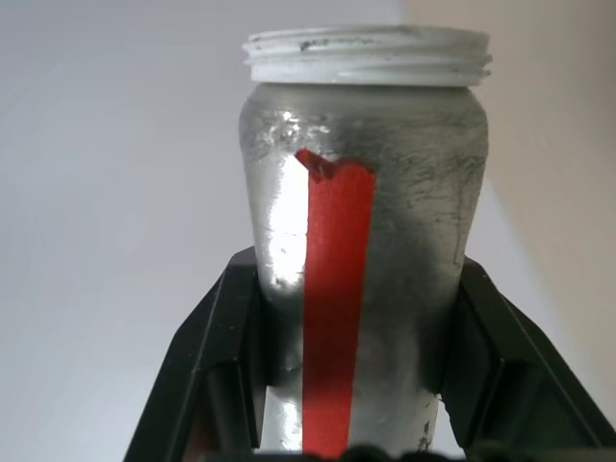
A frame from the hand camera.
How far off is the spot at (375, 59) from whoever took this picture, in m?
Roughly 0.055 m.
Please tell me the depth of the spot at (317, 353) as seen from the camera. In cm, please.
Roughly 6.7 cm.
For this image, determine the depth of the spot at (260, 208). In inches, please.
Roughly 2.6 in.
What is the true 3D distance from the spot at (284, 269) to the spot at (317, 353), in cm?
Roughly 1.6 cm.
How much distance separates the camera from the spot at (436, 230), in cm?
Roughly 6.1 cm.
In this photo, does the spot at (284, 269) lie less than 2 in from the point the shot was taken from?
Nope.
